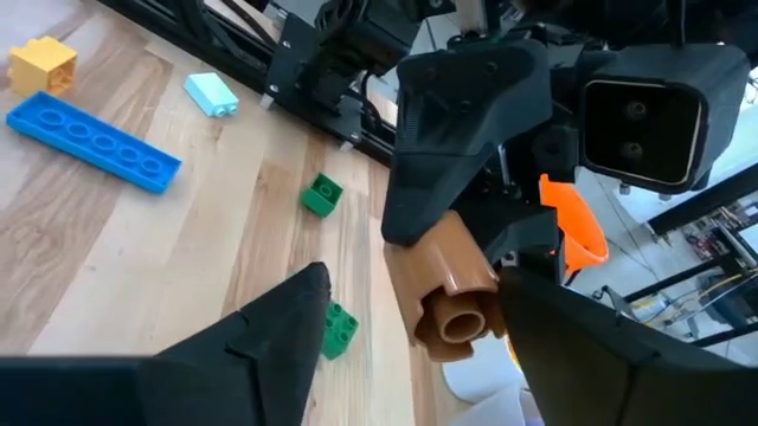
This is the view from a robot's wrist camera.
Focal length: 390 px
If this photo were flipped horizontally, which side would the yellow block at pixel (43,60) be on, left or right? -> right
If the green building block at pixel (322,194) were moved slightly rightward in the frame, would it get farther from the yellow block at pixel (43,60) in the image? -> yes
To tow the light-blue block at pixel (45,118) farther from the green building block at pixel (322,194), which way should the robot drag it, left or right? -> left
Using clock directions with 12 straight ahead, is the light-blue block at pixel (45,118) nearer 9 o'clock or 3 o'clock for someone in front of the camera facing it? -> 3 o'clock
